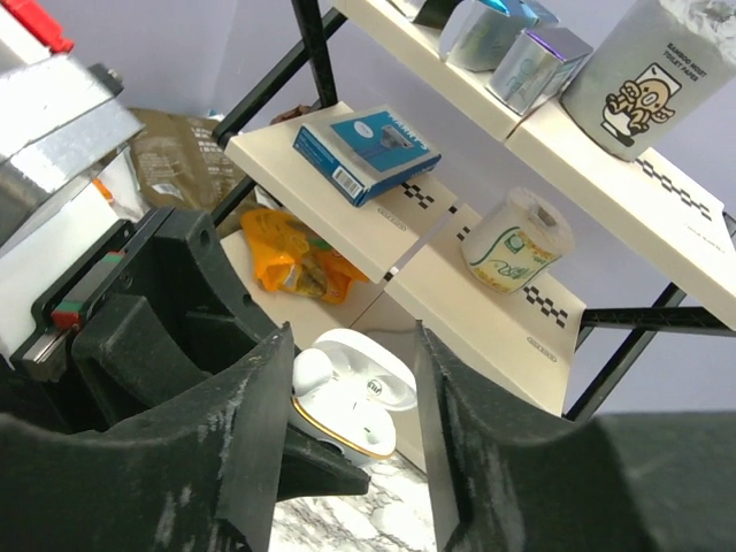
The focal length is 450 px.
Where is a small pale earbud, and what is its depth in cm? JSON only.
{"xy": [313, 367], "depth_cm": 17.4}
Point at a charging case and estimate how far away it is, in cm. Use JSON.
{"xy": [343, 413], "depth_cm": 17.8}
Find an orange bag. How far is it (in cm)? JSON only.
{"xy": [294, 261], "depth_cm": 61.6}
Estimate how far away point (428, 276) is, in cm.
51.4
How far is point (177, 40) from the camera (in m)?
0.746
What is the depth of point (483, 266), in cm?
55.1
